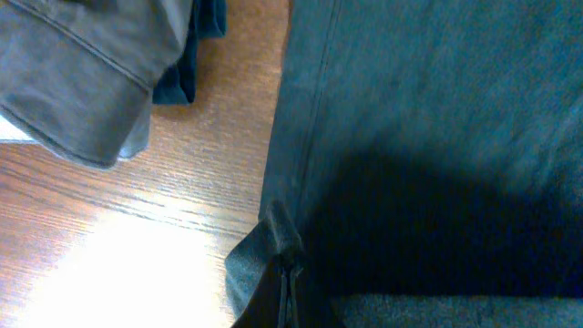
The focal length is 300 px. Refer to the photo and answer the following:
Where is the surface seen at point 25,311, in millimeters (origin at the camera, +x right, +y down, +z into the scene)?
(-207, 114, 228)

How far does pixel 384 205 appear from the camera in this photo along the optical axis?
0.175 meters

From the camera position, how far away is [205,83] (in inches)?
6.90

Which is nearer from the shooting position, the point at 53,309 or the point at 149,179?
the point at 149,179

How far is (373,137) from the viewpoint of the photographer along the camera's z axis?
0.169 meters

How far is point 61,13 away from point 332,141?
0.430ft

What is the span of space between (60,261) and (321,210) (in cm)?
19.5

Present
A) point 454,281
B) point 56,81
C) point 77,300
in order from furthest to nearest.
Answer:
point 77,300 > point 454,281 > point 56,81

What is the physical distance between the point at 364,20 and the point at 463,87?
65 millimetres

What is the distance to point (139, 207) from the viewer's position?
0.197 metres

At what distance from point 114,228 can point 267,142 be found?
125 mm

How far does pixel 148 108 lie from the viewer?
14.2cm

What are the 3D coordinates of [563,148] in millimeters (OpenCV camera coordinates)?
(147, -8, 158)

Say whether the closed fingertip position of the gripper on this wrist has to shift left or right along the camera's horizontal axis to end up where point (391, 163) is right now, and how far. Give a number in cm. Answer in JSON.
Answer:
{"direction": "right", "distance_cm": 5.8}

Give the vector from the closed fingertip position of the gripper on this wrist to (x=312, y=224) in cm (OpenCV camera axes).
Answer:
(1.4, 0.3, 8.6)

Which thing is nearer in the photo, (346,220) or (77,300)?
(346,220)

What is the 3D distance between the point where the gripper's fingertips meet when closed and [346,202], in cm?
8.9

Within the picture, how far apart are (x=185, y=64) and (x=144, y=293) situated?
0.162m

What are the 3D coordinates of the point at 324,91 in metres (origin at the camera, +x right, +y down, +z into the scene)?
(0.018, -0.041, 0.168)

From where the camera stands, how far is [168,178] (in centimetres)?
19.0

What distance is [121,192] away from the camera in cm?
19.7

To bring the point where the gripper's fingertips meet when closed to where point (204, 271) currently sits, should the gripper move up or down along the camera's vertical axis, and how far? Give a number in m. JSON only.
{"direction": "down", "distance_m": 0.039}

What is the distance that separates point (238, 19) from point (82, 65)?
0.090 m

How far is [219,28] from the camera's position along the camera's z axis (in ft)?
0.544

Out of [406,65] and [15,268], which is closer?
[406,65]

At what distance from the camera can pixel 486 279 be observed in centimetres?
17.5

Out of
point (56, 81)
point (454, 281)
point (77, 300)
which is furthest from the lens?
point (77, 300)
